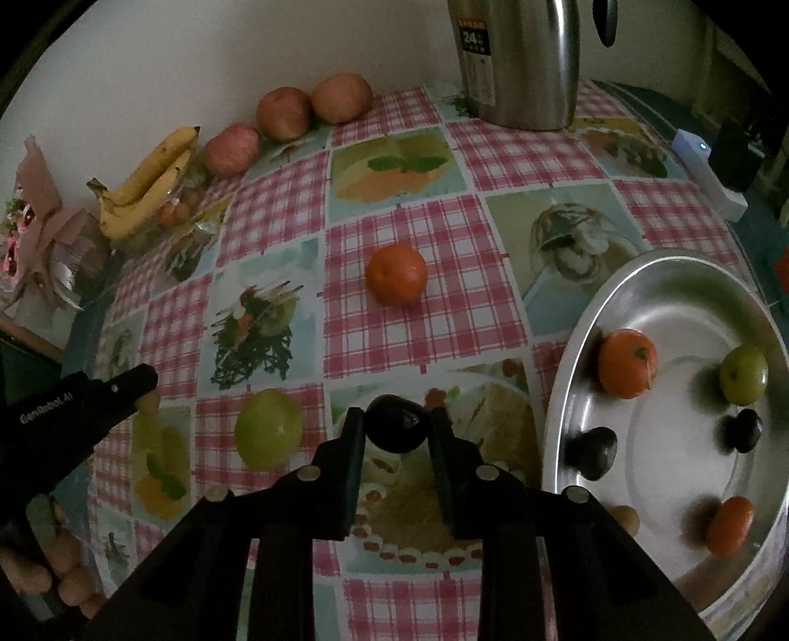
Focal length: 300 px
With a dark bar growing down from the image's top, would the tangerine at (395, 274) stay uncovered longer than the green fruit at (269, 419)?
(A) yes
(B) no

B

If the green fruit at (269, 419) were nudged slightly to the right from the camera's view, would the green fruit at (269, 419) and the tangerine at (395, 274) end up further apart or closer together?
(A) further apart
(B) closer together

B

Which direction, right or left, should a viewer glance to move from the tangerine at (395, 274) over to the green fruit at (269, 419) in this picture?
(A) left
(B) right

A

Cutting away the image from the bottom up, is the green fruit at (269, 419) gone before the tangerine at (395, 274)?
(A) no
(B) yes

B

